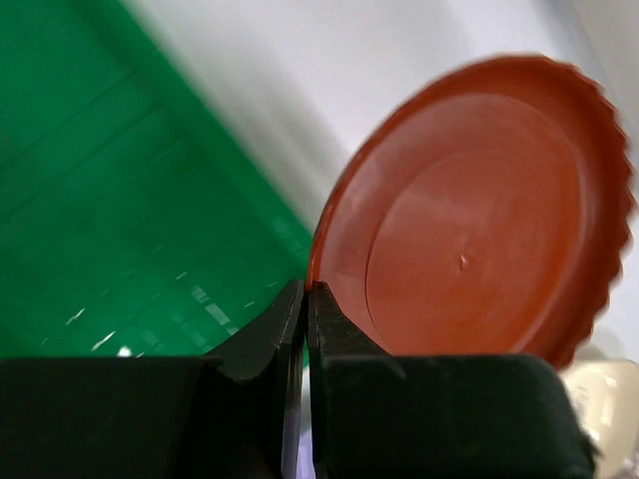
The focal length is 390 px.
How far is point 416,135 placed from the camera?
135mm

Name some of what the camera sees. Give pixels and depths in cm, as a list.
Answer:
- bin (100, 200): 28.6 cm
- plate (479, 220): 15.6 cm

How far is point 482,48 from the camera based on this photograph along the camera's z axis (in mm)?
367

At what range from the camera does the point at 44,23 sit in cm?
26.4

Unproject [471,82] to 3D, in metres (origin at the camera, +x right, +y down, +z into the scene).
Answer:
(0.051, -0.056, 0.133)

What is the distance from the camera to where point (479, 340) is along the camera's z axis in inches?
6.94

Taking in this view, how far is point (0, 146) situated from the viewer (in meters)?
0.265

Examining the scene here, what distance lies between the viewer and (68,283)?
286mm

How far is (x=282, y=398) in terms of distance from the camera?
7.7 centimetres

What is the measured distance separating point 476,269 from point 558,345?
74 mm

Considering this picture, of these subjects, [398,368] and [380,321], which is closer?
[398,368]

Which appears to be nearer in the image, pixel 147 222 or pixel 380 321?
pixel 380 321

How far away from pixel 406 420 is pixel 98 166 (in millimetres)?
313

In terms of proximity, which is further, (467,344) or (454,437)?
(467,344)

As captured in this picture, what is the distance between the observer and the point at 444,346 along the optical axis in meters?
0.170

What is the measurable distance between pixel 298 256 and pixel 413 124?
21.2cm

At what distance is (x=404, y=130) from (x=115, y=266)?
0.823ft

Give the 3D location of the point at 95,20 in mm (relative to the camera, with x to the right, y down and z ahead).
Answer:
(-160, -158, 272)
